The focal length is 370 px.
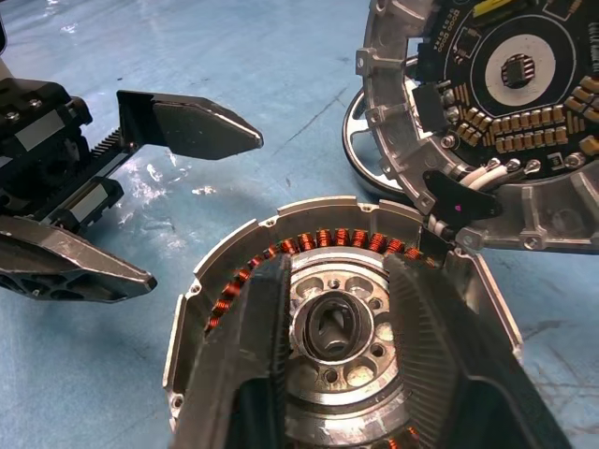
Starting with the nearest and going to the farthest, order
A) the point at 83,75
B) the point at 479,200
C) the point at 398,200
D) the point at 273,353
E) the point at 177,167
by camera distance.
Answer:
the point at 273,353, the point at 479,200, the point at 398,200, the point at 177,167, the point at 83,75

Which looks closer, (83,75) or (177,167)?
(177,167)

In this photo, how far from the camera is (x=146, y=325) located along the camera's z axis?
148 mm

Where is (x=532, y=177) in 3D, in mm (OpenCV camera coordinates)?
(61, -12, 95)

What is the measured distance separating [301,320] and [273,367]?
48mm

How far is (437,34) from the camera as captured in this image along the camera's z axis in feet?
0.328

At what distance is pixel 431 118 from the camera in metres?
0.110

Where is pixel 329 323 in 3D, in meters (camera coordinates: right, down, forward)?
(0.011, 0.029, 0.111)

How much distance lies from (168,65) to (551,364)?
344 mm

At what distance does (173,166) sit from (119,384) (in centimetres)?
12.6

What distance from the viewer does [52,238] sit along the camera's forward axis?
0.360 ft

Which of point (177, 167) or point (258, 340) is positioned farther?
point (177, 167)

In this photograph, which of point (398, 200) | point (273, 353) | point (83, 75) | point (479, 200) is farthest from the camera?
point (83, 75)

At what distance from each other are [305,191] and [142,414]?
0.384 feet

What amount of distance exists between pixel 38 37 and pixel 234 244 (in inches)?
20.50

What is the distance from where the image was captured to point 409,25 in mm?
102

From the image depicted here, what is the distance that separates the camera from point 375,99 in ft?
0.393

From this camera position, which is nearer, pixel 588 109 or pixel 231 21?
pixel 588 109

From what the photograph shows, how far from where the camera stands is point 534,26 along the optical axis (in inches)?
3.28

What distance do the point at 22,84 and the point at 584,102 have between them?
0.598 ft

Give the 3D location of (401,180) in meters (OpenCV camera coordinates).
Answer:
(0.036, -0.015, 0.122)

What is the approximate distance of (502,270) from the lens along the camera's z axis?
0.455 ft

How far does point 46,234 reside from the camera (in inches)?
4.36
